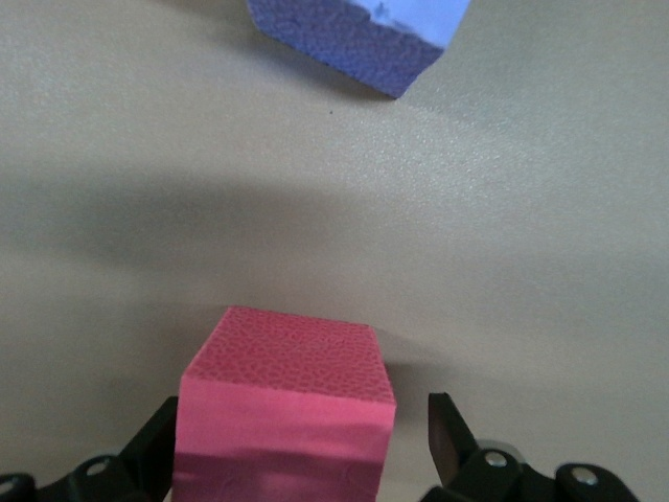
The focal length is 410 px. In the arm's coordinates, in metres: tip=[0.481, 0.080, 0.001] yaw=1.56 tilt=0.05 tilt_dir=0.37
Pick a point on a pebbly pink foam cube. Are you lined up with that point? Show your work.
Pebbly pink foam cube: pixel (286, 413)
Where the gripper would land: (310, 399)
Offset right in the image ≈ -0.004 m
Offset up in the image ≈ 0.025 m, after correcting for the viewing angle (in raw pixels, the point is below the landing spot)
Image right, in the arm's axes = (cos(yaw), sin(yaw)) = (cos(1.56), sin(1.56)) = (0.011, 1.000)
Image up, in the arm's axes = (-sin(yaw), cos(yaw)) = (-1.000, 0.011)
Move = offset right × image right + offset up × image up = -0.004 × (0.011, 1.000) + 0.025 × (-1.000, 0.011) = (-0.025, -0.004) m
Target = tip + move = (0.481, 0.080) + (-0.025, -0.004) = (0.456, 0.076) m
Length of the move = √((-0.025)² + (-0.004)²) = 0.025 m
Lined up (within 0.02 m)? 0.025 ≥ 0.02, so no
